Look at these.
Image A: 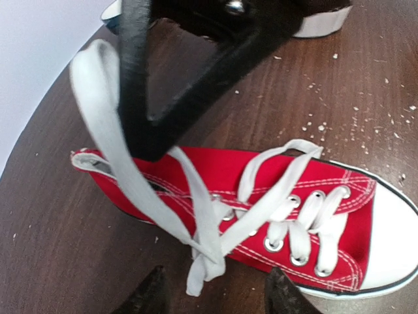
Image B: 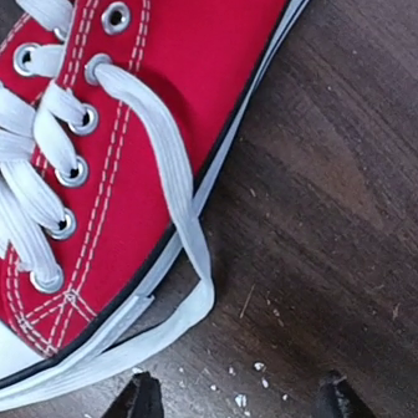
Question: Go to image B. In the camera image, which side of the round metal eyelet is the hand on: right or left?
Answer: right

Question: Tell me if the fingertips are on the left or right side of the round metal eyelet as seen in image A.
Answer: left

